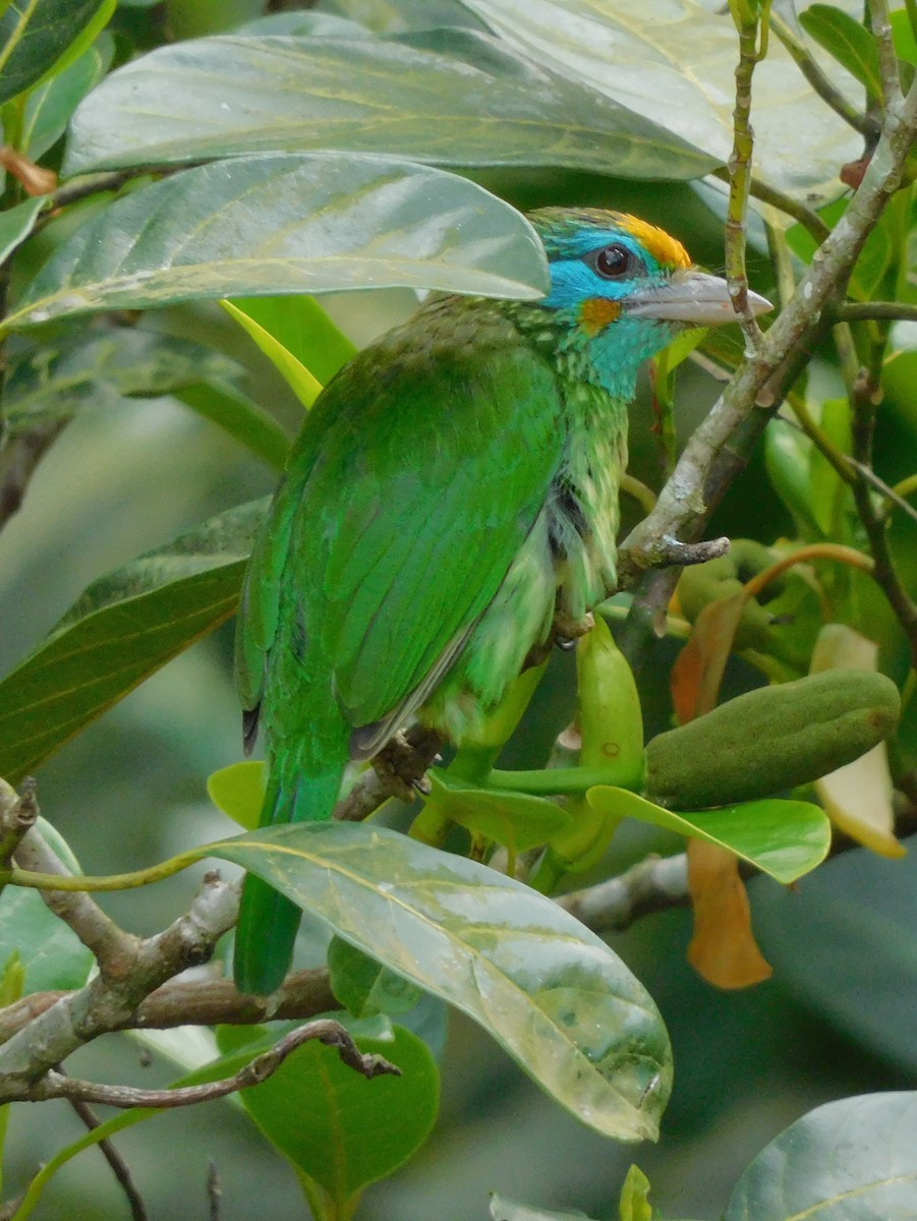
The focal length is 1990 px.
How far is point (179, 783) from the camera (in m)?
0.677
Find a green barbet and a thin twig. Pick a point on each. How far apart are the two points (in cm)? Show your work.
Green barbet: at (448, 520), depth ≈ 48.9 cm
Thin twig: at (214, 1088), depth ≈ 36.7 cm
Difference across the image ≈ 11.8 cm
Depth difference = 48.9 − 36.7 = 12.2 cm
Distance = √(difference across the image² + depth difference²) = √(11.8² + 12.2²) = 17.0 cm
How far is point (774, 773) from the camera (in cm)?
40.8
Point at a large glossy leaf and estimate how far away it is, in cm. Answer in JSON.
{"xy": [367, 108], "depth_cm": 42.8}
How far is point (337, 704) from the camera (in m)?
0.475
